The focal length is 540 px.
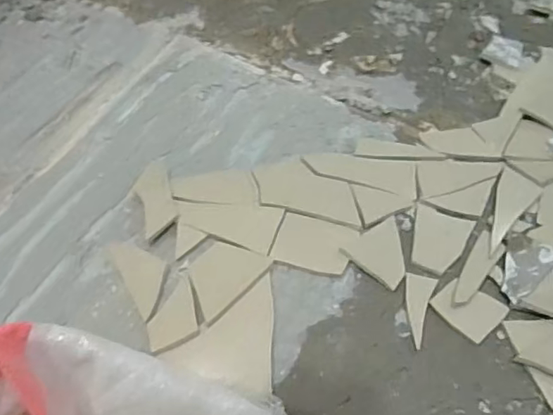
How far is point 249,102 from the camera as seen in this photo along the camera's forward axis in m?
0.948

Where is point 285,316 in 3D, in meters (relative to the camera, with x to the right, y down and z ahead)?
(0.013, 0.146, 0.730)

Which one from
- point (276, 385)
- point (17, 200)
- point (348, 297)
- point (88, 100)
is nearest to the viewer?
point (276, 385)

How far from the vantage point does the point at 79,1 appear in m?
1.073

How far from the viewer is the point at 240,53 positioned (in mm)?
1007

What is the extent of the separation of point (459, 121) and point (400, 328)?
40.4 centimetres

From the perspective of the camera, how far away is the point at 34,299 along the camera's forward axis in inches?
29.26

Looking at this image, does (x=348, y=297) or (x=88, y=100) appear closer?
(x=348, y=297)

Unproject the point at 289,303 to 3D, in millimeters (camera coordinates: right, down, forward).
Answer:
(18, 131, 739)

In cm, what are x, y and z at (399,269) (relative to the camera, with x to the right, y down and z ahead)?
(17.3, 8.8, 76.3)

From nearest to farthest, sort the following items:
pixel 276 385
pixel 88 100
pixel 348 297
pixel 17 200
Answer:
pixel 276 385 → pixel 348 297 → pixel 17 200 → pixel 88 100

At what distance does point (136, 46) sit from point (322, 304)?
60.2 centimetres

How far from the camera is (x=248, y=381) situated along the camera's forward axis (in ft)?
2.219

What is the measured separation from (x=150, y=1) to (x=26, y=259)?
0.581 metres

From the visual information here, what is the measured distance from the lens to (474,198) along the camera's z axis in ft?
2.740

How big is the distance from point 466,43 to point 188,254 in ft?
2.214

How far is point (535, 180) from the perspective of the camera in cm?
84.6

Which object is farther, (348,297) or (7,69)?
(7,69)

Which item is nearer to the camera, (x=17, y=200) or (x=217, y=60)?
(x=17, y=200)

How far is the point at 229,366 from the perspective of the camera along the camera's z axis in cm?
68.5

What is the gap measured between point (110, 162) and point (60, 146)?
3.61 inches

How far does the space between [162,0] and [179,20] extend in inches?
3.04

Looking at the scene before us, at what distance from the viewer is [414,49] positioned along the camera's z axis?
1.027m
